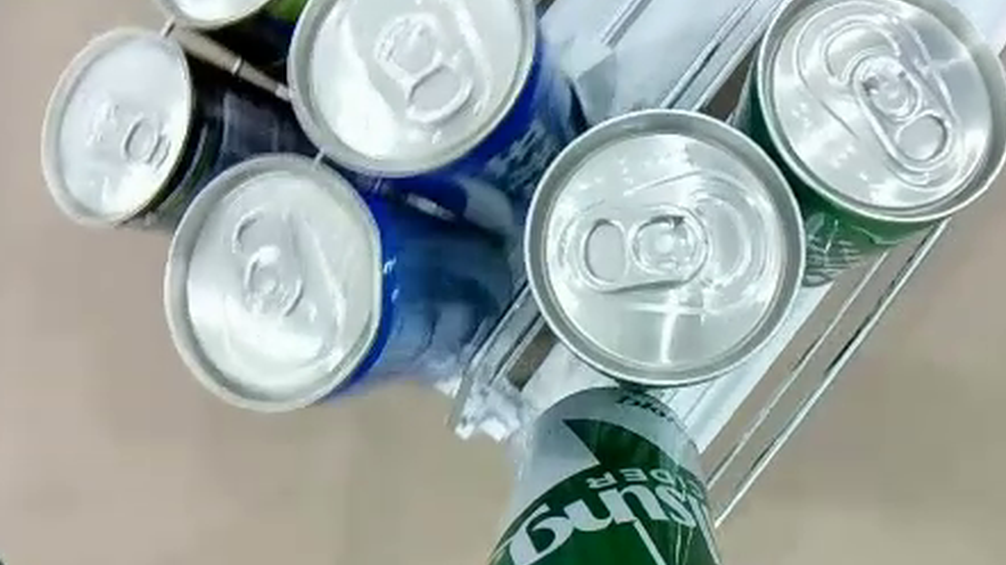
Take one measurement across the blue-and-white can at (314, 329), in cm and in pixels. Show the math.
Real size ≈ 4.8 cm
Endpoints: (279, 411), (372, 195)
Apparent size = √((372 − 279)² + (411 − 195)²) = 235 px
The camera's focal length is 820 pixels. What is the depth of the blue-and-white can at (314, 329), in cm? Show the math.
Distance = focal length × real size ÷ apparent size = 820 × 4.8 ÷ 235 = 16.7 cm
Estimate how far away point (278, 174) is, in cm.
15.7
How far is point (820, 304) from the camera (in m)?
0.29
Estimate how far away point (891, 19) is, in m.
0.14
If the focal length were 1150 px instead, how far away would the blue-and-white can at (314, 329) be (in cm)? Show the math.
Distance = focal length × real size ÷ apparent size = 1150 × 4.8 ÷ 235 = 23.5 cm
